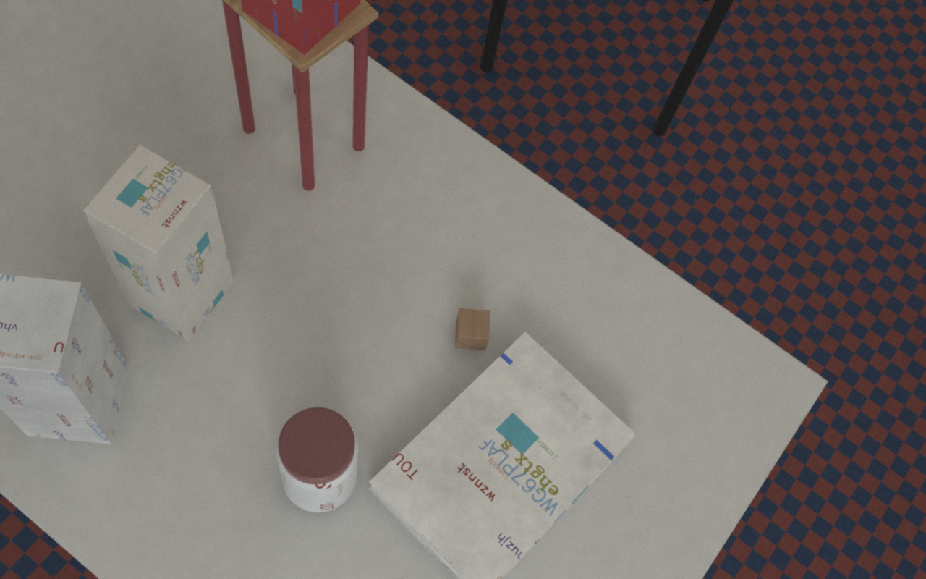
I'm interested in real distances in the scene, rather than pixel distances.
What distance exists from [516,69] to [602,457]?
1.36 metres

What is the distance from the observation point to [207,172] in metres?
1.05

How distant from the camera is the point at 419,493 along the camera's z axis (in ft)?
3.00

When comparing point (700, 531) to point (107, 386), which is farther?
point (700, 531)

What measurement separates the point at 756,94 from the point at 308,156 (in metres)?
1.46

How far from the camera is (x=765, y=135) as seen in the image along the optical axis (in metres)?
2.16

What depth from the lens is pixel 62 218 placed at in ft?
3.33

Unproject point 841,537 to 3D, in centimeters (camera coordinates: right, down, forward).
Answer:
(66.6, 43.5, 182.9)

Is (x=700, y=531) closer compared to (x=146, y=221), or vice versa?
(x=146, y=221)

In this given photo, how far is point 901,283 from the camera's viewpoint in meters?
2.05

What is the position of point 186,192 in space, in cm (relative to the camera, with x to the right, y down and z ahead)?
(-22.1, -7.8, 83.1)

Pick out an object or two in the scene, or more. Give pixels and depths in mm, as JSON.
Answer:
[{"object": "box", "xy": [57, 361], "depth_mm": 761}, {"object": "cube", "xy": [472, 328], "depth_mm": 982}]

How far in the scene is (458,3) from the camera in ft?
7.28

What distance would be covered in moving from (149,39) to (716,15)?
1045 mm

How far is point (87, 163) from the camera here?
3.425 feet

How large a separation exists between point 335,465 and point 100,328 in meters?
0.23

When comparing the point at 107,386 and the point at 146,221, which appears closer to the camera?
the point at 146,221

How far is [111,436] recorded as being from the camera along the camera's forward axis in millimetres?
929
